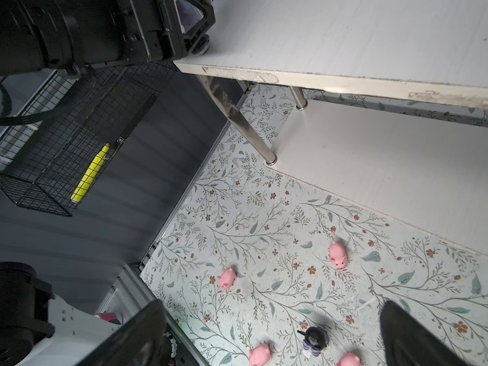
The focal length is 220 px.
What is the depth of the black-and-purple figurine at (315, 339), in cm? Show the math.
Physical size ≈ 4.3 cm
Opposite edges: (303, 345), (326, 335)
Size in pixels = √((326 − 303)² + (345 − 335)²) = 25 px
Distance from the camera = focal length × physical size / size in pixels = 220 × 4.3 / 25 = 37.8 cm
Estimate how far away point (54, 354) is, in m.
0.277
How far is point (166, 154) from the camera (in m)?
0.690
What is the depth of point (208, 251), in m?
0.581
